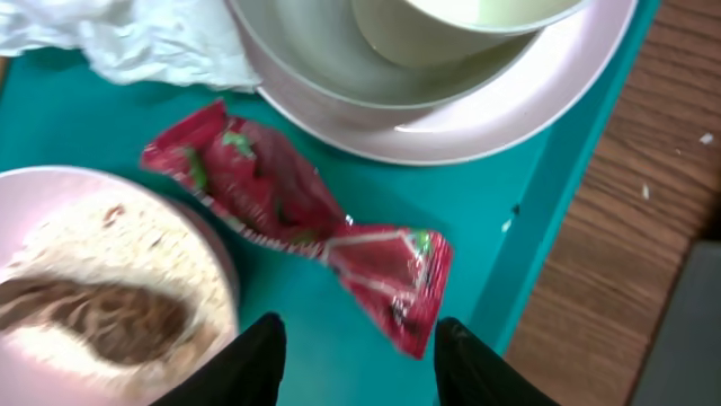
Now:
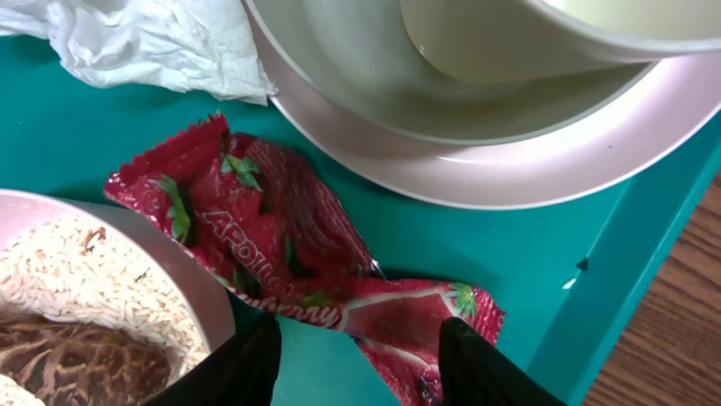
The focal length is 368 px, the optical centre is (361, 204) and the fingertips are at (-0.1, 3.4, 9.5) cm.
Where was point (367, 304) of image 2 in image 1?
[342, 241]
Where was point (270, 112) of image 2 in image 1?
[256, 99]
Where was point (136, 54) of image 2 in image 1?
[150, 57]
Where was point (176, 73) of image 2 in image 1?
[181, 71]
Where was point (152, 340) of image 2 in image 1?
[170, 293]
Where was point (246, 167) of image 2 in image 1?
[242, 140]
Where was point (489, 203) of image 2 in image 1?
[435, 159]
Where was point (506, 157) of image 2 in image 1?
[446, 124]
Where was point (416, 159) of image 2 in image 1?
[375, 131]
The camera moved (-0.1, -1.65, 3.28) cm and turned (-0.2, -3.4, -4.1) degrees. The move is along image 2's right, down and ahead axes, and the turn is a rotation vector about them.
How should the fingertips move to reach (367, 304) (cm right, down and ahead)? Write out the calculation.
In image 1: (342, 241)
Lens distortion: small
Corrected for the turn = (342, 241) rotated by (0.2, 3.4, 4.1) degrees = (361, 239)
Parallax in y = 239 - 304 = -65 px
Pixels from centre = 239 - 204 = 35 px
Depth = (focal length * move down - pixels from centre * move ahead) / parallax = (368 * (-1.65) - 35 * 3.28) / (-65) = (-607.2 - 114.8) / (-65) = -722 / (-65) = 11.1 cm
Right of the camera = (x - centre x) * depth / focal length = (367 - 361) * 11.1 / 368 = 0.2 cm
Down from the camera = (y - centre y) * depth / focal length = (304 - 204) * 11.1 / 368 = 3.0 cm
From the fingertips = (right, down, depth) - fingertips = (0.2, 3.0, 11.1) - (-0.1, 3.4, 9.5) = (0.3, -0.4, 1.6) cm
Between the fingers? no
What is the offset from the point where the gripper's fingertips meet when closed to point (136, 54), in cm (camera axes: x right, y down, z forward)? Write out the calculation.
In image 1: (150, 57)
Lens distortion: small
Corrected for the turn = (150, 57) rotated by (0.2, 3.4, 4.1) degrees = (188, 46)
Parallax in x = 188 - 136 = 52 px
Pixels from centre = 188 - 361 = -173 px
Depth = (focal length * move right - pixels from centre * move ahead) / parallax = (368 * (-0.1) - (-173) * 3.28) / 52 = (-36.8 - (-567.44)) / 52 = 530.64 / 52 = 10.2 cm
Right of the camera = (x - centre x) * depth / focal length = (136 - 361) * 10.2 / 368 = -6.2 cm
Down from the camera = (y - centre y) * depth / focal length = (54 - 204) * 10.2 / 368 = -4.2 cm
From the fingertips = (right, down, depth) - fingertips = (-6.2, -4.2, 10.2) - (-0.1, 3.4, 9.5) = (-6.1, -7.6, 0.7) cm
Between the fingers? no
